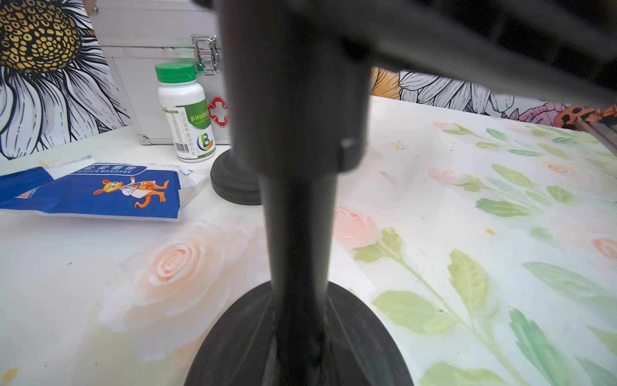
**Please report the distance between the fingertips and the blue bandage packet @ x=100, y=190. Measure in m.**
about 0.204 meters

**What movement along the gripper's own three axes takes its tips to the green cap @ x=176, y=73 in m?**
left 0.142 meters / up 0.084 meters / forward 0.210 meters

